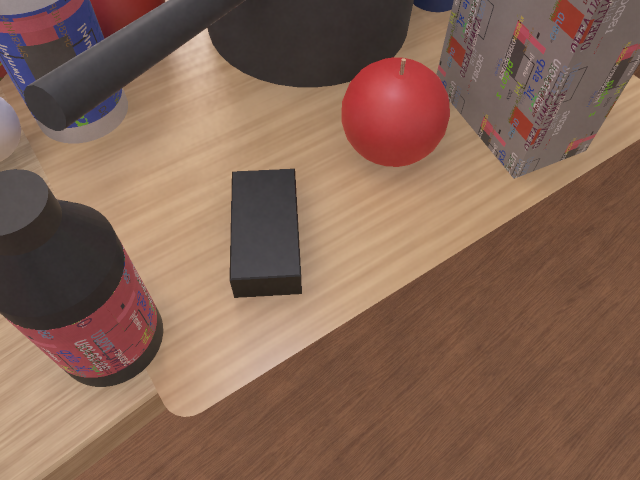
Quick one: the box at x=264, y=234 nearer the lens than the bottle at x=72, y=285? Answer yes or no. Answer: no
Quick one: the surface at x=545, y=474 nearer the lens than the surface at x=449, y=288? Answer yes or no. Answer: yes
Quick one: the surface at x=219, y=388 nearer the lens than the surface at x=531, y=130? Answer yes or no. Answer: yes
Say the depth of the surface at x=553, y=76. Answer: approximately 11.7 in
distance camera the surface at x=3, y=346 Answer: approximately 11.8 in
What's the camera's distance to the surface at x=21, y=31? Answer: approximately 11.9 in
